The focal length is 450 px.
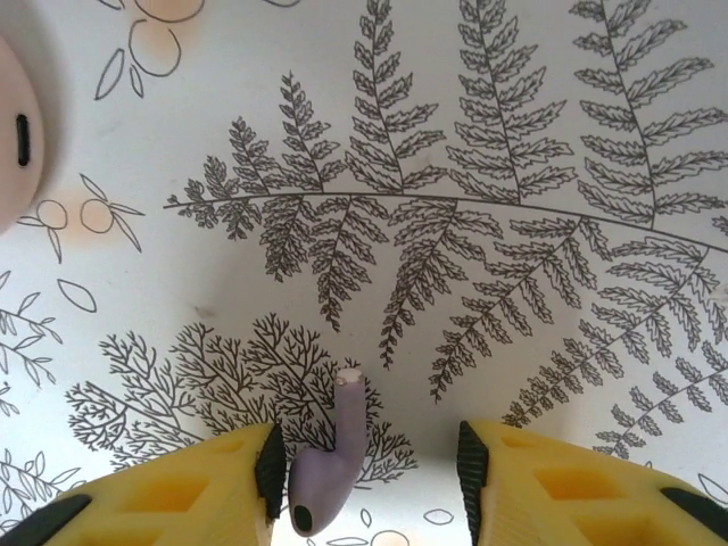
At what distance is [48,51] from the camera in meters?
0.079

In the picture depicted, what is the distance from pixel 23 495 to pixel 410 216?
0.111 m

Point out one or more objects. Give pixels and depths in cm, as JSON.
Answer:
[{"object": "table", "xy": [534, 138], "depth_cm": 7.8}, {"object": "earbud", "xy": [324, 476], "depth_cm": 9.1}]

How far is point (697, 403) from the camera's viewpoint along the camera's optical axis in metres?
0.089

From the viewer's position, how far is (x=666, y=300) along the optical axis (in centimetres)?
8.4

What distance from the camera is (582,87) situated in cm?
7.6

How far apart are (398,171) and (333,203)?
1.3cm

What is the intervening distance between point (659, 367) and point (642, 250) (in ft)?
0.081

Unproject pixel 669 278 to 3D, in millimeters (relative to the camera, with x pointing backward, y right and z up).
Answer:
(-83, 57, -1)

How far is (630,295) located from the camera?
0.084m

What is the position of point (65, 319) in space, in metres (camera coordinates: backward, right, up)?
(-0.092, -0.063, -0.010)

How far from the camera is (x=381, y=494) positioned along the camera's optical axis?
0.322 feet

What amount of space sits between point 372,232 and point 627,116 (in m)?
0.049

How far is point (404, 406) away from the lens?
93mm

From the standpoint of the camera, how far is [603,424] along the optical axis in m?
0.091
